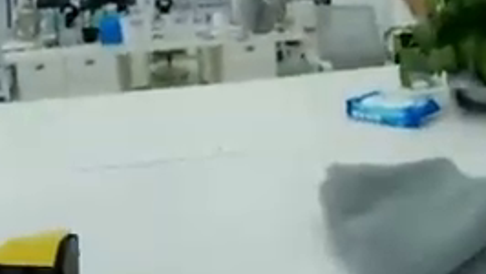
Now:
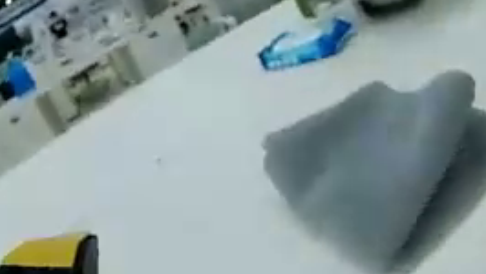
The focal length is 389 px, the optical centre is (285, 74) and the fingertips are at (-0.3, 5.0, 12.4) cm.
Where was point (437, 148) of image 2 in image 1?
[482, 226]
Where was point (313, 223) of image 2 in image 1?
[345, 255]
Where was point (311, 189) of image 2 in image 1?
[355, 224]
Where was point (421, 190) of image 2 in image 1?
[455, 256]
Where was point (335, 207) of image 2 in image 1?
[370, 247]
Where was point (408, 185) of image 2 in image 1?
[444, 248]
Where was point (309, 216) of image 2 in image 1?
[344, 248]
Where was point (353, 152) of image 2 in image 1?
[403, 207]
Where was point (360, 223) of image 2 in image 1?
[388, 267]
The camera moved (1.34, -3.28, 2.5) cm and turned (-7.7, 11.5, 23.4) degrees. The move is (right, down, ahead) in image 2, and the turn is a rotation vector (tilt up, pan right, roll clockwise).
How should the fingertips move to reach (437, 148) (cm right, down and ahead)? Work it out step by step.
Same point in image 1: (482, 226)
Lens distortion: too large to triangulate
Estimated depth ≈ 28.5 cm
Right of the camera ≈ 11.9 cm
Down from the camera ≈ 5.8 cm
From the fingertips = (right, down, depth) - fingertips = (11.9, 5.8, 28.5) - (-0.3, 5.0, 12.4) = (12.2, 0.8, 16.1) cm
Between the fingers? no
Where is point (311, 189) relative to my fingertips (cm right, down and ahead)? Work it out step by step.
Same point in image 1: (355, 224)
Lens distortion: too large to triangulate
Estimated depth ≈ 32.9 cm
Right of the camera ≈ 2.3 cm
Down from the camera ≈ 10.0 cm
From the fingertips = (right, down, depth) - fingertips = (2.3, 10.0, 32.9) - (-0.3, 5.0, 12.4) = (2.6, 5.0, 20.5) cm
Between the fingers? no
